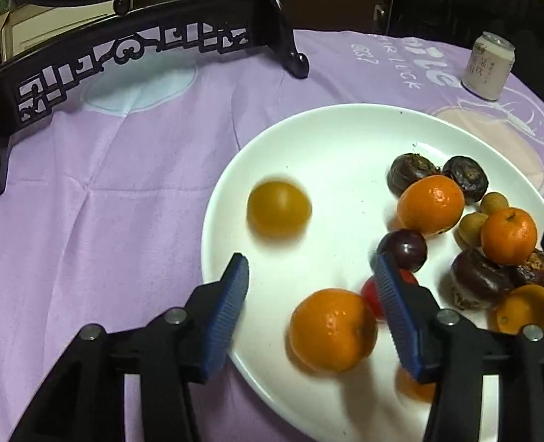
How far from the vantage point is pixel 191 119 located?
271mm

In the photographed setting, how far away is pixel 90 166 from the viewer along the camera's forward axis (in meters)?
0.23

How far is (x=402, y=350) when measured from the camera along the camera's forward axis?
77 millimetres

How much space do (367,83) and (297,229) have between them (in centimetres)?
24.7

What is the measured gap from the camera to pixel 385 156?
22.9 centimetres

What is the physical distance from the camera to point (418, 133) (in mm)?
230

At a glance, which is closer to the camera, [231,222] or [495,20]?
[231,222]

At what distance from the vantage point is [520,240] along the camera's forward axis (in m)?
0.14

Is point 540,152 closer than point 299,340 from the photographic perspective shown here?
No

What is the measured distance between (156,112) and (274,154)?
15.7cm

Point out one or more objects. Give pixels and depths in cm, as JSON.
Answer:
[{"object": "plate", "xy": [335, 129], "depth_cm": 22.4}, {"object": "mandarin", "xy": [332, 329], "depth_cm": 11.6}]

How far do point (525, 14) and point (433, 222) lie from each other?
124.2 centimetres

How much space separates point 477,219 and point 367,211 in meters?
0.08

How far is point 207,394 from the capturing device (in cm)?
13.6

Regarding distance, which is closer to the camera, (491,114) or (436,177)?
(436,177)

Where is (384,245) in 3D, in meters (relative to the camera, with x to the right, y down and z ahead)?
(0.062, 0.015, 0.159)

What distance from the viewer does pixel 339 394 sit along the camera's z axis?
0.418 feet

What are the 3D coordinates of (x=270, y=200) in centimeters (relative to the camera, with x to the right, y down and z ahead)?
(-0.1, -1.1, 16.0)
